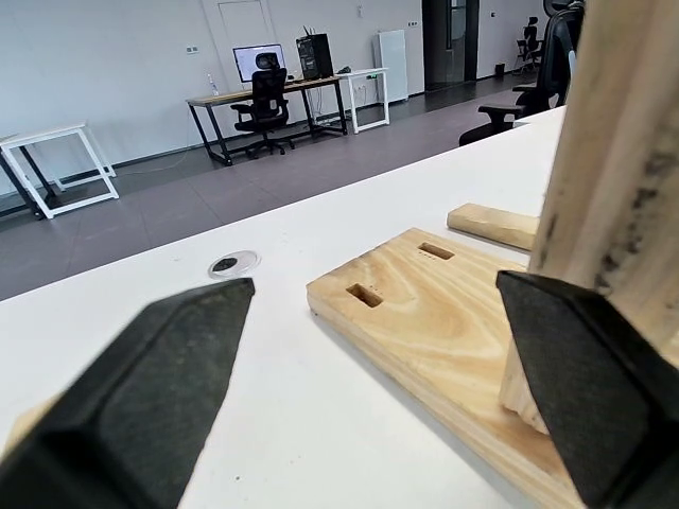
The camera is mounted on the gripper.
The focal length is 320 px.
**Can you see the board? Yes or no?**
yes

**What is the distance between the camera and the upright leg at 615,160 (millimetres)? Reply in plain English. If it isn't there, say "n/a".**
I'd say 88 millimetres.

